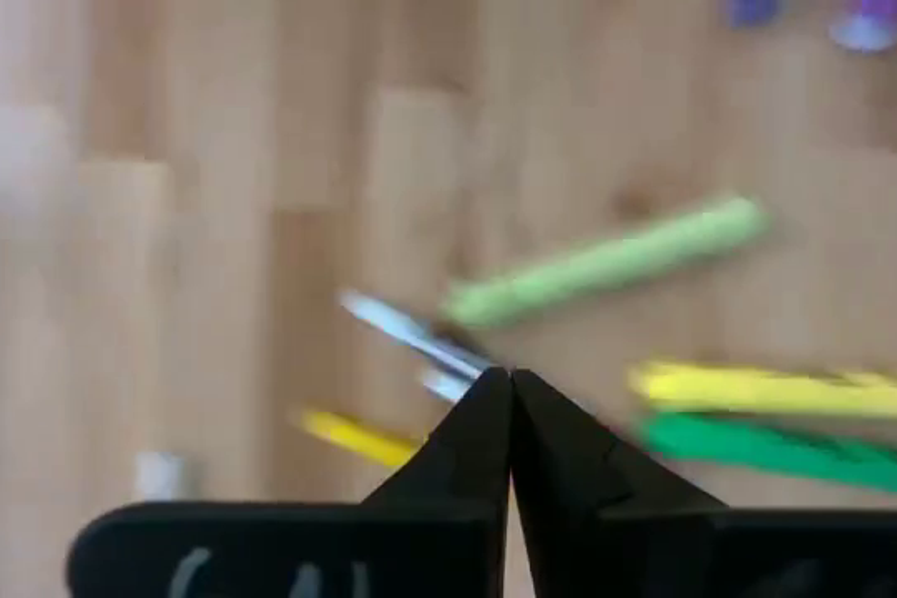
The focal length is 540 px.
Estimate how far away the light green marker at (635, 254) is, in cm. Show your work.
Actual span: about 12.6 cm
Edge pixels: (449, 317), (764, 212)
Span in the image = sqrt((764 - 449)^2 + (317 - 212)^2) = 332 px
Depth = focal length * actual span / span in the image = 540 * 12.6 / 332 = 20.5 cm
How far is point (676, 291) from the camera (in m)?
0.21
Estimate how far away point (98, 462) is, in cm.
21.5
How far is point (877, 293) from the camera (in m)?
0.21
